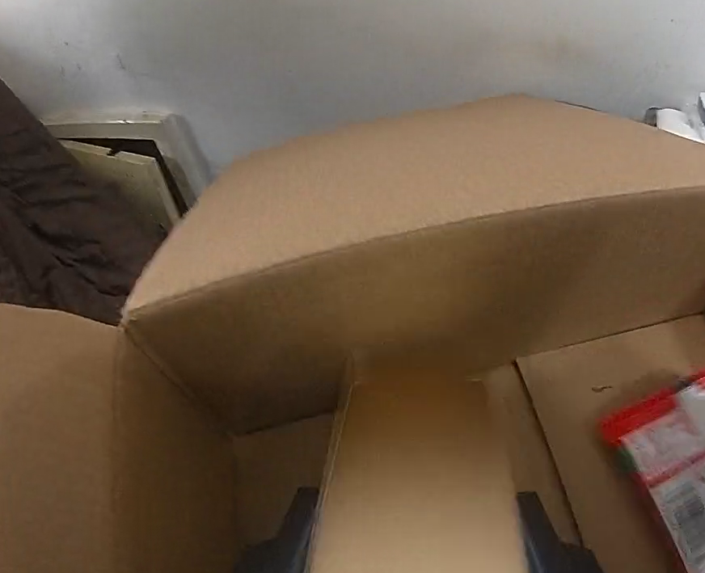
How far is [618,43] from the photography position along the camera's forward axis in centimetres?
27.9

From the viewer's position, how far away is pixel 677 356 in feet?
0.581

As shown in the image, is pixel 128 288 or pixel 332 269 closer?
pixel 332 269

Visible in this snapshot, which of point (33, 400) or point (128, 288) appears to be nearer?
point (33, 400)

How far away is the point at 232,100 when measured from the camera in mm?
507

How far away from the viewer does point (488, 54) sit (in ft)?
1.120

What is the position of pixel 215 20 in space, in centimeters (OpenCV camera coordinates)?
(-13.9, -26.5, 42.7)

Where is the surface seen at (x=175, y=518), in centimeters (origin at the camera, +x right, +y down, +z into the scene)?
(-4.9, 5.9, 11.7)

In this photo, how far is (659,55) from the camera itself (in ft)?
0.880

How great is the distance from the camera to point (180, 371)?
0.145 m

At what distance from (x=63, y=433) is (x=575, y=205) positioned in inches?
5.51

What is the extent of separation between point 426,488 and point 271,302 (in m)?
0.064

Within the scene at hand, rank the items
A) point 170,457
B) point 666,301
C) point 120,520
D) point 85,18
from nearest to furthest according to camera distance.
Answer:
point 120,520
point 170,457
point 666,301
point 85,18

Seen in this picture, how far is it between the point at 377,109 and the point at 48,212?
0.381m

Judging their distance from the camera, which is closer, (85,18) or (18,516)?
(18,516)

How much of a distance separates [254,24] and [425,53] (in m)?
0.166

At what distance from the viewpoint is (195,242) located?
0.514 ft

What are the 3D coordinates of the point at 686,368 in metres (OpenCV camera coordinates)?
(0.140, 0.030, 0.173)

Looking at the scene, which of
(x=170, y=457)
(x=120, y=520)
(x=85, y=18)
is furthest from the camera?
(x=85, y=18)

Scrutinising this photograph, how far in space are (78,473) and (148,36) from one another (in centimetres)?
53.2

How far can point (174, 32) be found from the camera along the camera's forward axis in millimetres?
458

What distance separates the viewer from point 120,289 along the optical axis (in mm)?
554

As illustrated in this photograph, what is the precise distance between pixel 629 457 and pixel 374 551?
0.390 ft
